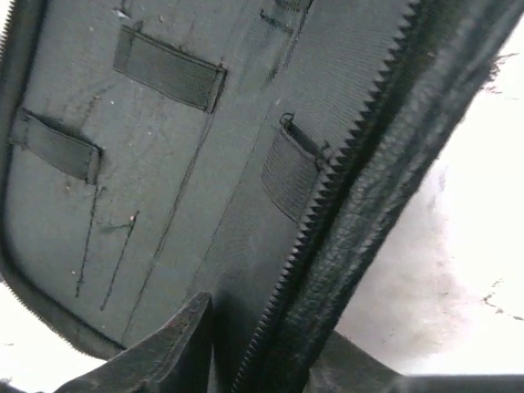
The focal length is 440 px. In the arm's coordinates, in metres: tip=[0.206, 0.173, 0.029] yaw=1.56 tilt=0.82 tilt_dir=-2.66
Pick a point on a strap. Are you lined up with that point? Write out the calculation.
Strap: pixel (184, 78)
Going straight down, the gripper lands at: (271, 292)
Offset right in the image ≈ -0.030 m
Offset up in the image ≈ 0.078 m
Image right, in the arm's axes = (cos(yaw), sin(yaw)) = (cos(1.56), sin(1.56)) = (0.011, 1.000)
Image up, in the arm's axes = (-sin(yaw), cos(yaw)) = (-1.000, 0.011)
Move = offset right × image right + offset up × image up = -0.030 × (0.011, 1.000) + 0.078 × (-1.000, 0.011) = (-0.078, -0.029) m
Target = tip + move = (0.206, 0.173) + (-0.078, -0.029) = (0.128, 0.144) m
Length of the move = √((-0.078)² + (-0.029)²) = 0.083 m
Lined up (within 0.02 m)? 0.083 ≥ 0.02, so no
